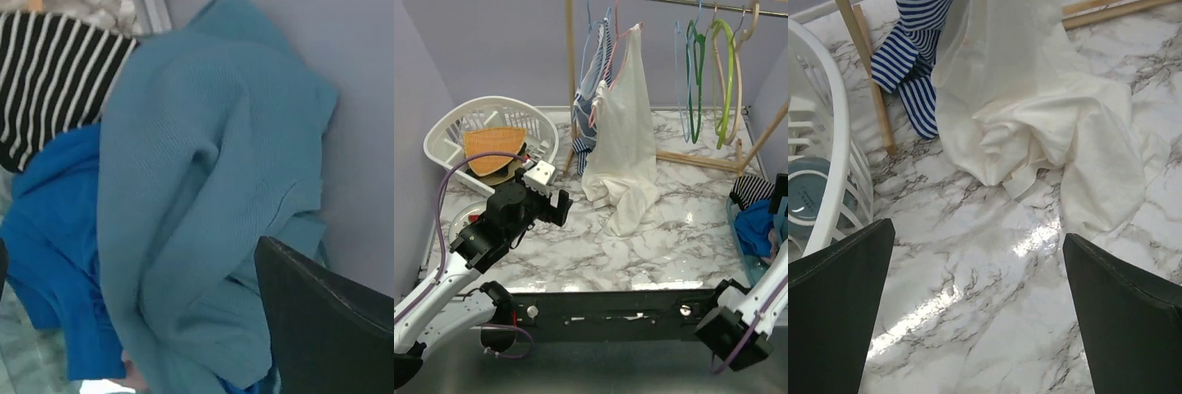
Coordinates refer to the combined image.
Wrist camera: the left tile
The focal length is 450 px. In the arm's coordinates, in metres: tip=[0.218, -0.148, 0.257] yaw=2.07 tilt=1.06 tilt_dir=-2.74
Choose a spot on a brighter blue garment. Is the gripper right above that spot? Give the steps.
Brighter blue garment: at (58, 243)
Going straight down, the gripper lands at: (105, 255)
Gap right in the image ≈ -0.025 m
Gap up in the image ≈ 0.010 m
Image right, in the arm's axes = (cos(yaw), sin(yaw)) = (cos(2.07), sin(2.07)) = (-0.479, 0.878)
Image up, in the arm's axes = (-sin(yaw), cos(yaw)) = (-0.878, -0.479)
Move = gap right × image right + gap up × image up = -0.025 × (-0.479, 0.878) + 0.010 × (-0.878, -0.479) = (0.003, -0.027) m
Goal = tip + move = (0.218, -0.148) + (0.003, -0.027) = (0.221, -0.175) m
Length of the move = √(0.003² + (-0.027)²) = 0.027 m
Lined up (within 0.02 m)? 0.027 ≥ 0.02, so no
